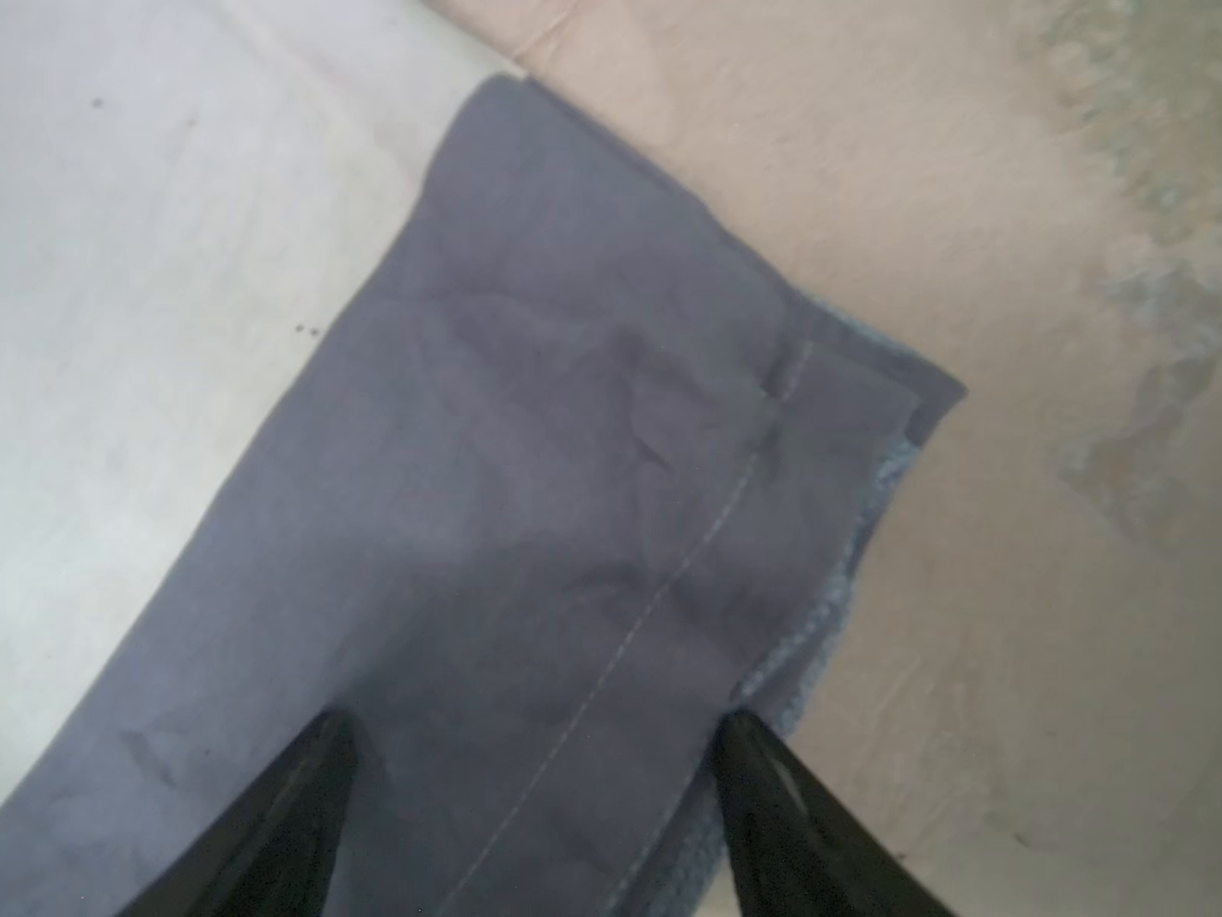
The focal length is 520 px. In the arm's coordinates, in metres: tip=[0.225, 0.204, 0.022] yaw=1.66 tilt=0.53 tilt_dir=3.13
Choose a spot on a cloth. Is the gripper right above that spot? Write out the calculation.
Cloth: pixel (531, 536)
Where the gripper would land: (537, 734)
Offset right in the picture: about -0.002 m
Offset up in the picture: about 0.035 m
Picture right, in the arm's axes = (cos(yaw), sin(yaw)) = (cos(1.66), sin(1.66)) = (-0.089, 0.996)
Picture up, in the arm's axes = (-sin(yaw), cos(yaw)) = (-0.996, -0.089)
Move = offset right * picture right + offset up * picture up = -0.002 * (-0.089, 0.996) + 0.035 * (-0.996, -0.089) = (-0.035, -0.005) m
Goal = tip + move = (0.225, 0.204) + (-0.035, -0.005) = (0.190, 0.199) m
Distance to move = sqrt((-0.035)^2 + (-0.005)^2) = 0.035 m
Lined up (within 0.02 m)? 0.035 >= 0.02, so no
